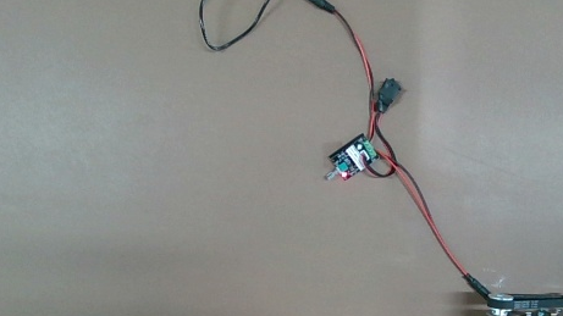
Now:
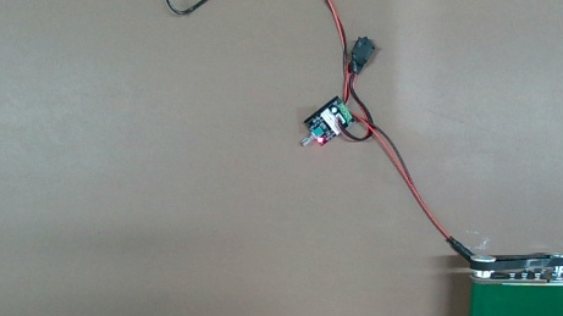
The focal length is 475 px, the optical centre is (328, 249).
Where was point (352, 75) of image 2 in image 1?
[377, 114]
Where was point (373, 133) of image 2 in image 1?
[395, 170]
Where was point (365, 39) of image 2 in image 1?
[392, 81]
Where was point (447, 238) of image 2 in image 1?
[464, 275]
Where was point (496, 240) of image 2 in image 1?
[512, 279]
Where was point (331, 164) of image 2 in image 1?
[354, 198]
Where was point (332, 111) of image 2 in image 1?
[357, 148]
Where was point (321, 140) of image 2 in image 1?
[345, 175]
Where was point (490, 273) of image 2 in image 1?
[507, 312]
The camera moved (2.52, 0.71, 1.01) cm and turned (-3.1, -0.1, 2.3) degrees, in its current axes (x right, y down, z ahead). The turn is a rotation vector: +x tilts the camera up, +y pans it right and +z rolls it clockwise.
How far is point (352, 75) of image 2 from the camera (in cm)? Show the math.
In image 1: (377, 114)
Lens distortion: small
With the camera's turn undone = (377, 114) rotated by (3.1, 0.1, -2.3) degrees = (373, 84)
Shift in x = 373 - 352 = 21 px
Pixels from centre = 373 - 328 = 45 px
Depth = (focal length * move right - pixels from centre * move ahead) / shift = (475 * 2.52 - 45 * 1.01) / 21 = (1197 - 45.45) / 21 = 1151.55 / 21 = 54.8 cm
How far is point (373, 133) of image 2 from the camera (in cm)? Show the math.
In image 1: (395, 170)
Lens distortion: small
With the camera's turn undone = (395, 170) rotated by (3.1, 0.1, -2.3) degrees = (393, 141)
Shift in x = 393 - 373 = 20 px
Pixels from centre = 393 - 328 = 65 px
Depth = (focal length * move right - pixels from centre * move ahead) / shift = (475 * 2.52 - 65 * 1.01) / 20 = (1197 - 65.65) / 20 = 1131.35 / 20 = 56.6 cm
